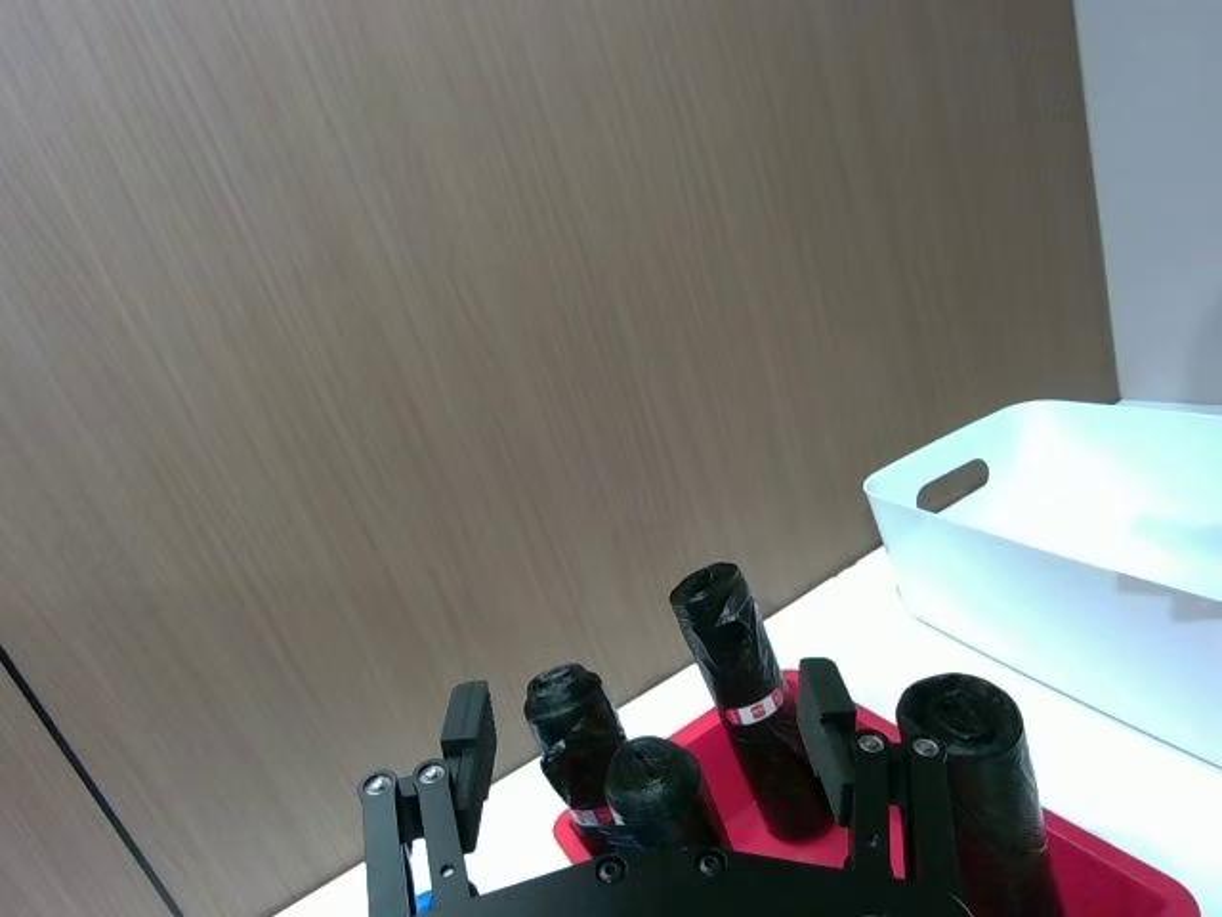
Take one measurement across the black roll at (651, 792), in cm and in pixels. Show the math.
Real span ≈ 3.8 cm
Edge pixels: (608, 795), (707, 790)
Span in pixels = √((707 - 608)² + (795 - 790)²) = 99 px
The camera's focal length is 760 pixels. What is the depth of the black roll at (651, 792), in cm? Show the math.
Distance from the camera = focal length × real span / span in pixels = 760 × 3.8 / 99 = 29.2 cm
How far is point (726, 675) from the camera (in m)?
0.404
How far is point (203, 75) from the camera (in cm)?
43.7
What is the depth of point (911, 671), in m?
0.539
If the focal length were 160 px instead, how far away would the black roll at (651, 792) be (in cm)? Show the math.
Distance from the camera = focal length × real span / span in pixels = 160 × 3.8 / 99 = 6.1 cm
